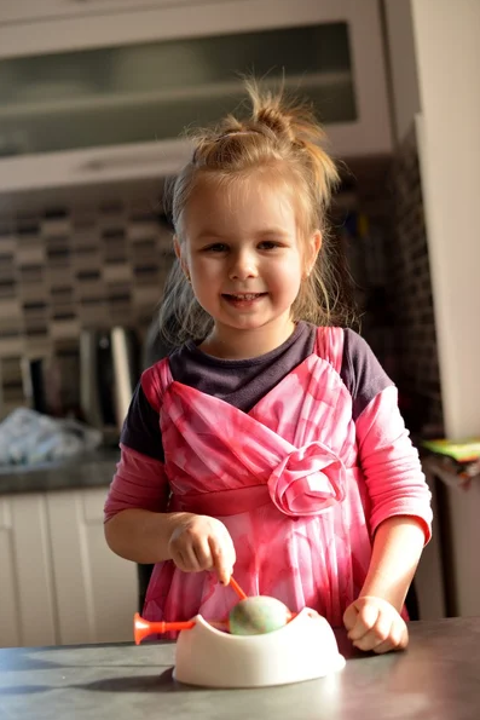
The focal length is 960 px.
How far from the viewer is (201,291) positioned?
94 centimetres

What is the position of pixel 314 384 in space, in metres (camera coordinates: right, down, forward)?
(0.08, 0.02, 0.97)

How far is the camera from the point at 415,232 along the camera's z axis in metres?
2.26

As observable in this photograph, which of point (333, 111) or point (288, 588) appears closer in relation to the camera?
point (288, 588)

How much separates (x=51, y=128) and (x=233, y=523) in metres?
1.87

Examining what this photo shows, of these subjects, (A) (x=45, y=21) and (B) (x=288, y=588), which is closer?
(B) (x=288, y=588)

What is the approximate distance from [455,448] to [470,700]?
4.09 ft

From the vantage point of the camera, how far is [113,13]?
2450 millimetres

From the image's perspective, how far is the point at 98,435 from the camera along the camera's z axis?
8.62ft

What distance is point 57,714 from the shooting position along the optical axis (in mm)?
666

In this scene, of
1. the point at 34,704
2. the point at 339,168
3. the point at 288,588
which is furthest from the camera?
the point at 339,168

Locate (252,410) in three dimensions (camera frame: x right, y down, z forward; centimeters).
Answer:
(1, 5, 95)

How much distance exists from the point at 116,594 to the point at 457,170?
1.25 meters

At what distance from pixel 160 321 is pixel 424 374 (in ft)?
4.00

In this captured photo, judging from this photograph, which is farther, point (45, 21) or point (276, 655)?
point (45, 21)

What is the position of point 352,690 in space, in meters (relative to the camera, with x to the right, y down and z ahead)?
(0.08, 0.23, 0.67)

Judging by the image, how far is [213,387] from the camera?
991 millimetres

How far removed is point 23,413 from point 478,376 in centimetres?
131

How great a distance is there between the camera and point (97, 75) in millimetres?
2531

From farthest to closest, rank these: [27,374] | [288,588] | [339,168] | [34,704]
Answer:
[27,374], [339,168], [288,588], [34,704]

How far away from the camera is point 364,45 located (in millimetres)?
2414

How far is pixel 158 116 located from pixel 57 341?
0.79 meters

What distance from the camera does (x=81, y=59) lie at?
2.52 m
